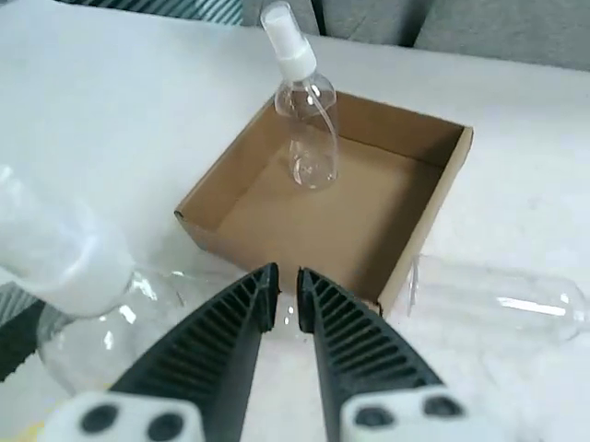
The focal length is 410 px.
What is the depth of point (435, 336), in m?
0.27
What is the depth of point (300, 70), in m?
0.26
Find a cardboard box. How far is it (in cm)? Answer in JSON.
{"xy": [357, 230], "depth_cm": 32.6}
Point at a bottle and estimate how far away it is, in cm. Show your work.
Location: (306, 94)
Endpoints: (274, 99), (334, 89)
Span in the image = sqrt((334 - 274)^2 + (99 - 89)^2) = 61 px
Physical span: about 4.2 cm
Depth = focal length * physical span / span in the image = 410 * 4.2 / 61 = 28.2 cm
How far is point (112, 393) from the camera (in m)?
0.08
